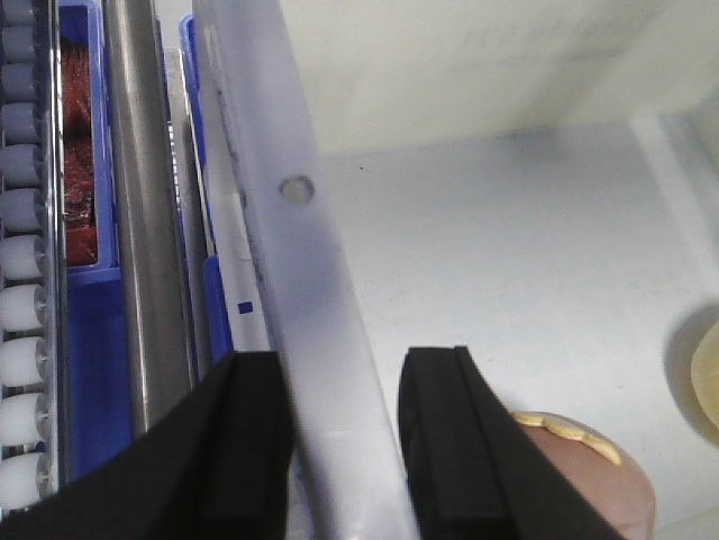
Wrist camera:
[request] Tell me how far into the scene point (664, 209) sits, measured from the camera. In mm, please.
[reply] 402 millimetres
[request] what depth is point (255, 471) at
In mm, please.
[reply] 79 millimetres
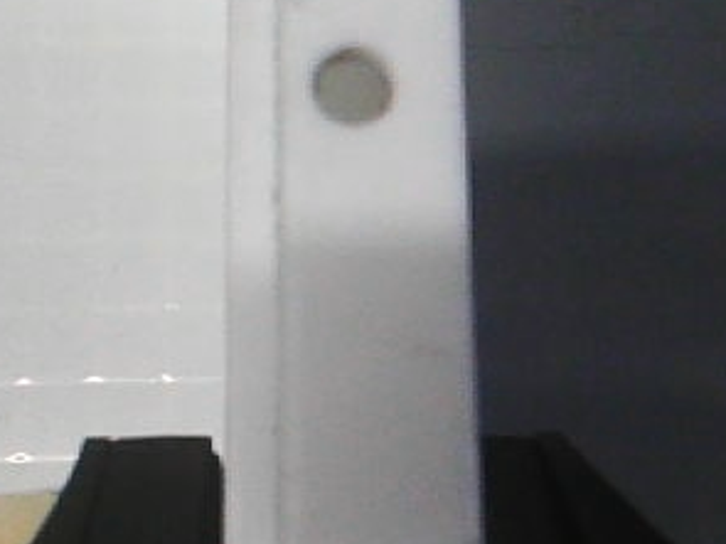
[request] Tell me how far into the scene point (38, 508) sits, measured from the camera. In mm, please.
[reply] 274 millimetres
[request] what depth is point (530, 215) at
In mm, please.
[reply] 1202 millimetres
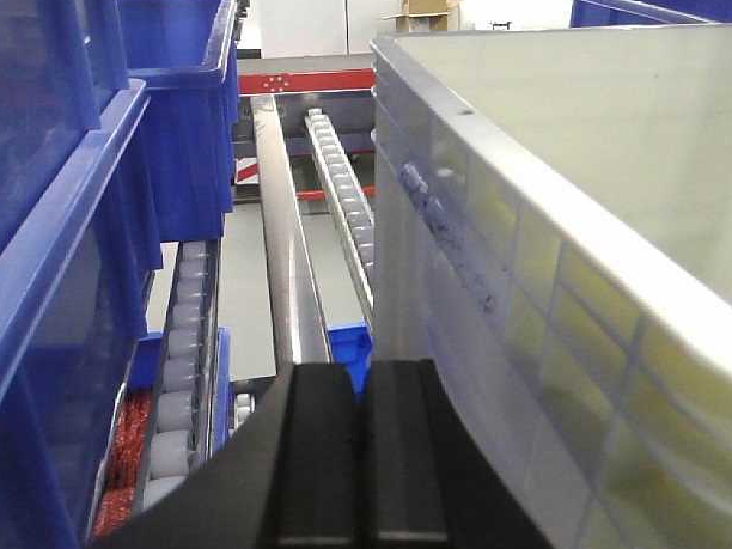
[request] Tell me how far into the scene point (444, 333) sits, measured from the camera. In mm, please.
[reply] 262 millimetres
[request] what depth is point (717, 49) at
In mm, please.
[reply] 350 millimetres
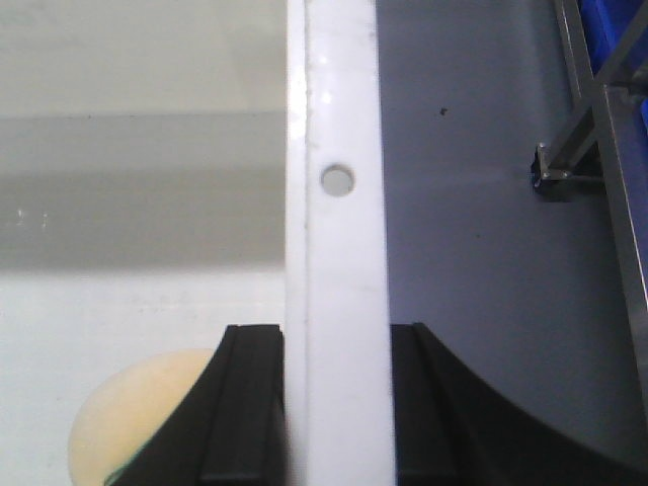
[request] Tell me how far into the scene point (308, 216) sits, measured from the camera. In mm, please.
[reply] 94 millimetres
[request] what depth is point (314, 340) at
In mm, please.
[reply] 86 millimetres
